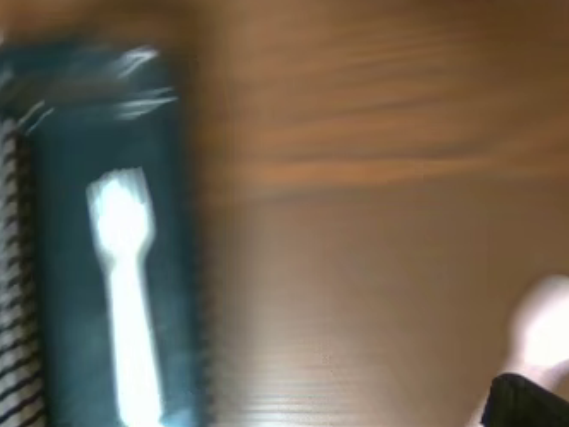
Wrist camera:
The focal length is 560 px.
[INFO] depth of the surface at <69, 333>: 13.8 inches
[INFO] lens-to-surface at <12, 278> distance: 12.6 inches
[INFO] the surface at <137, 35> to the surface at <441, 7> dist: 7.5 inches
